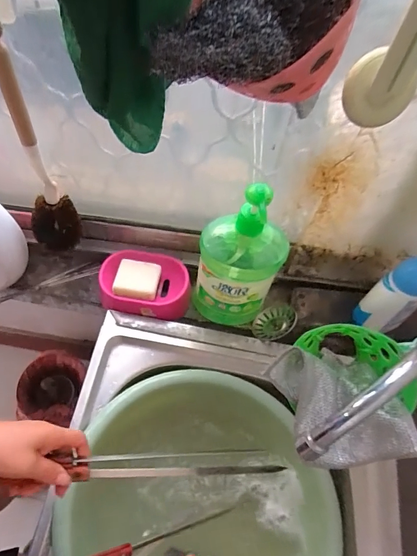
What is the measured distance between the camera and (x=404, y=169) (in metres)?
0.474

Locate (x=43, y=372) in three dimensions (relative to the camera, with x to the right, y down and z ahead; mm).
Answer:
(-509, 295, 1026)

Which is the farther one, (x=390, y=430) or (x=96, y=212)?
(x=96, y=212)

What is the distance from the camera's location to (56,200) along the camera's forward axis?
574 millimetres

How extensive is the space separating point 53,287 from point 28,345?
0.730m

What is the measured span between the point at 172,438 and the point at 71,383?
583mm

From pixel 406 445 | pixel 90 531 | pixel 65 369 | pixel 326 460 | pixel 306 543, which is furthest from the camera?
pixel 65 369

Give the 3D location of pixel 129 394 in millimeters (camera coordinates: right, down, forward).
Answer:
(-122, 180, 526)

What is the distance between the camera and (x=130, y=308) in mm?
600

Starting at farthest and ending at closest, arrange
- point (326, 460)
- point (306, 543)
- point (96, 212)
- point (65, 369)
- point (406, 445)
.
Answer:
point (65, 369)
point (96, 212)
point (306, 543)
point (326, 460)
point (406, 445)

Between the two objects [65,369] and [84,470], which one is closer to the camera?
[84,470]

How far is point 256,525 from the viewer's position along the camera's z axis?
526 millimetres

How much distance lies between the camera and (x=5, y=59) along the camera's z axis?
0.383 metres

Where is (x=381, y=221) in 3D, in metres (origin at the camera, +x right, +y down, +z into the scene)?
(0.237, -0.075, 0.547)

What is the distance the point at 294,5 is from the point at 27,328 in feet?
3.758

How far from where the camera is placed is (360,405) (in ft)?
0.990

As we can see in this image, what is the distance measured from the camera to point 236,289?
0.534 m

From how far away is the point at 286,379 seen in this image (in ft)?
1.304

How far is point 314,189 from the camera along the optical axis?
1.707 ft

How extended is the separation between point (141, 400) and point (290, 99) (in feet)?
1.460

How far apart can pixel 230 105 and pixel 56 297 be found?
0.438 metres

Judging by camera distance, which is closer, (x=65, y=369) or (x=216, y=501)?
(x=216, y=501)

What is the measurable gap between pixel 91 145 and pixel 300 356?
21.97 inches
